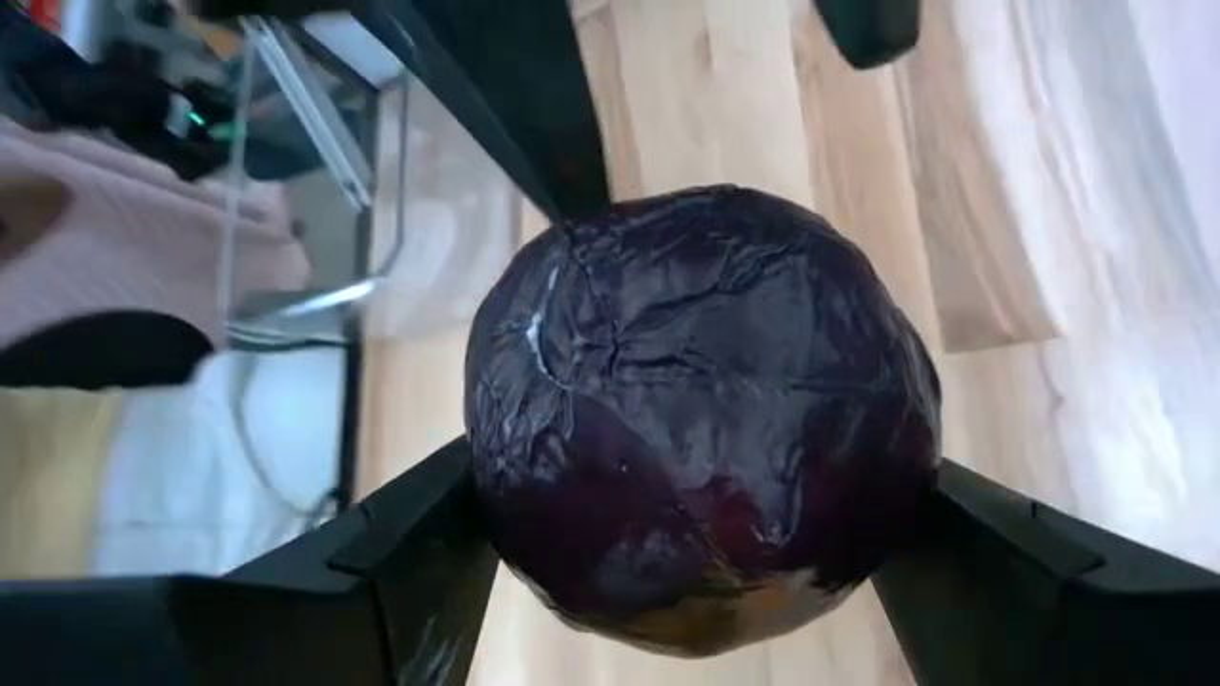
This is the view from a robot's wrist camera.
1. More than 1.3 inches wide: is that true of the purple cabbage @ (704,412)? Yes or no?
Yes.
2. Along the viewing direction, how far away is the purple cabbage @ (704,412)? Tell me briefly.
It's about 2.5 inches away.
